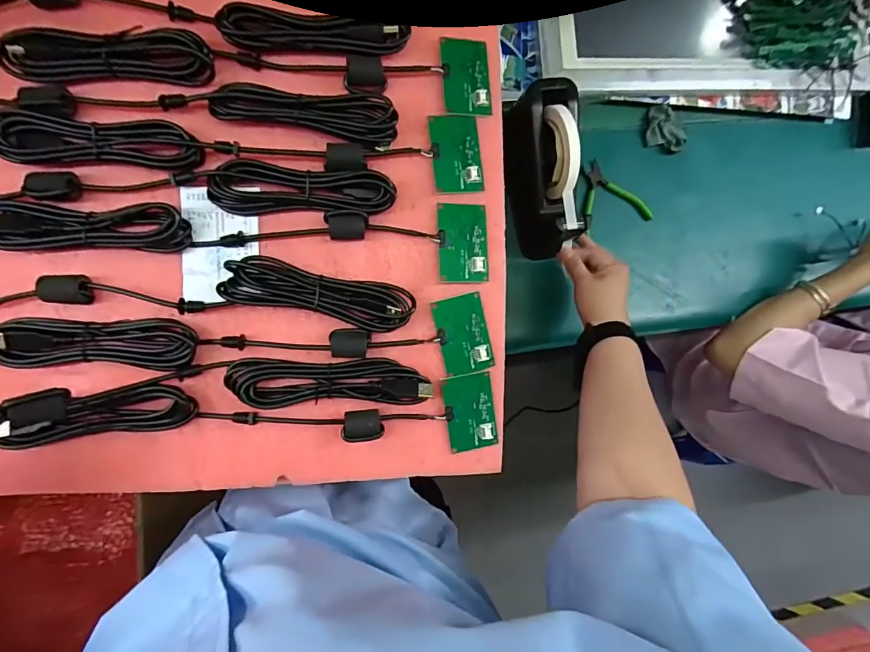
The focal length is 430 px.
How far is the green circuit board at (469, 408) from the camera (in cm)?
38.8
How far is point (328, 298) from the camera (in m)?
0.349
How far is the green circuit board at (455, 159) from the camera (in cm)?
38.5
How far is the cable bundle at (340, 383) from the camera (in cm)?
36.1
